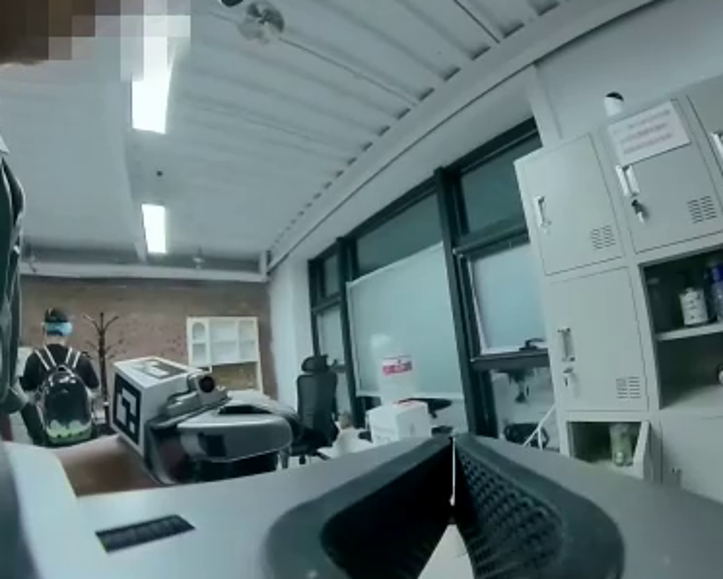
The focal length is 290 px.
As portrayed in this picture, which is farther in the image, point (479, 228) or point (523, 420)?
point (479, 228)

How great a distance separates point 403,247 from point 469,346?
4.017 feet

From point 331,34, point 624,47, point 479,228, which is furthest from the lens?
point 479,228

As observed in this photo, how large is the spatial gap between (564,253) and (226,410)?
0.907 meters

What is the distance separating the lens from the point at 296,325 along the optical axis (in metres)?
4.056

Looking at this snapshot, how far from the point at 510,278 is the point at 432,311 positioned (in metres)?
0.735

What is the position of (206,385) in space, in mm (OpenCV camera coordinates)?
(-162, 95, 297)

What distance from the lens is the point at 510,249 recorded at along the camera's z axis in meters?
1.732

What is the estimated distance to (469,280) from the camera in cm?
198.7

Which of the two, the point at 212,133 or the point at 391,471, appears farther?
the point at 212,133

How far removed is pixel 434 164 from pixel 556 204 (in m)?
1.597

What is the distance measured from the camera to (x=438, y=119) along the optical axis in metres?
1.771

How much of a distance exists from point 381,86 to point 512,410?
2.410 m

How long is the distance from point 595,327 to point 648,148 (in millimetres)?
553

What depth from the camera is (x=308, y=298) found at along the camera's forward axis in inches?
166.20

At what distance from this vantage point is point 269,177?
2767 millimetres

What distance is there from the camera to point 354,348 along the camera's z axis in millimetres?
3308

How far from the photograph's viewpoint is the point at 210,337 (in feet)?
13.958

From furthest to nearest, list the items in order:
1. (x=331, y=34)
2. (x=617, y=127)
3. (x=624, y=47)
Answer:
1. (x=331, y=34)
2. (x=624, y=47)
3. (x=617, y=127)

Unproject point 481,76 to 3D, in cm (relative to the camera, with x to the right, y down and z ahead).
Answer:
(64.1, -131.5, 145.7)

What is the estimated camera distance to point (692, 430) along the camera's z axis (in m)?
0.390

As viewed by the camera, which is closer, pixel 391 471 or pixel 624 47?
pixel 391 471

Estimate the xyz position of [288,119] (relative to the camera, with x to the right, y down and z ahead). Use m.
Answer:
(-0.579, -1.211, 2.041)
